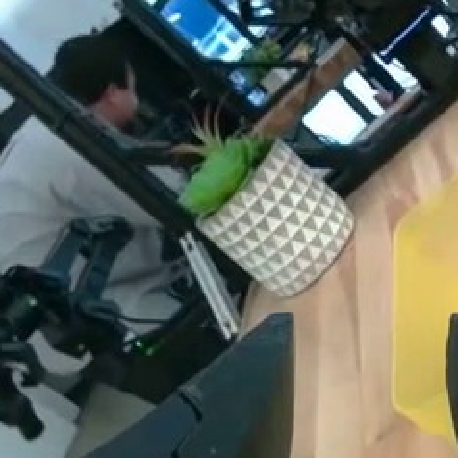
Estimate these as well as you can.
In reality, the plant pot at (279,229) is 12.3 cm wide.
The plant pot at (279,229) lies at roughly 63.9 cm from the camera.
